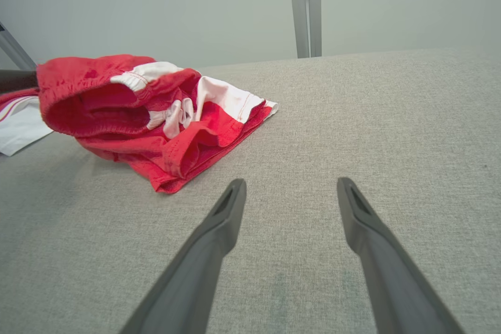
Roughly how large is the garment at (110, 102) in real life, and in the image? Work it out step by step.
True size ≈ 19.6 cm
Edge pixels: (37, 72), (228, 152)
Size in pixels = √((228 − 37)² + (152 − 72)²) = 207 px
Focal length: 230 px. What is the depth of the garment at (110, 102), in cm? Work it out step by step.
Distance from the camera = focal length × true size ÷ size in pixels = 230 × 19.6 ÷ 207 = 21.8 cm
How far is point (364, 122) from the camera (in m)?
0.25
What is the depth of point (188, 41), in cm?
70.9
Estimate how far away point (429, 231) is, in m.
0.17
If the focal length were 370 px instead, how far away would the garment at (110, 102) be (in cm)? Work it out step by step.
Distance from the camera = focal length × true size ÷ size in pixels = 370 × 19.6 ÷ 207 = 35.0 cm
